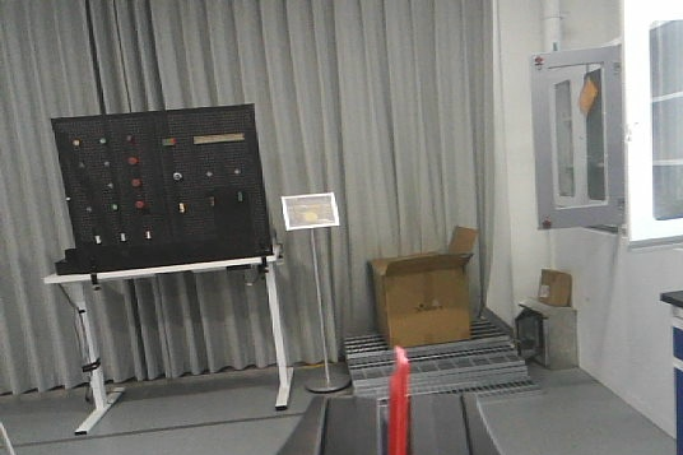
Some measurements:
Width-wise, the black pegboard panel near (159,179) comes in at 0.94 meters.
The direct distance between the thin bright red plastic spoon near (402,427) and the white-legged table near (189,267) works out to 3.28 meters.
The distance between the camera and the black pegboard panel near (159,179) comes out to 3.13 meters.
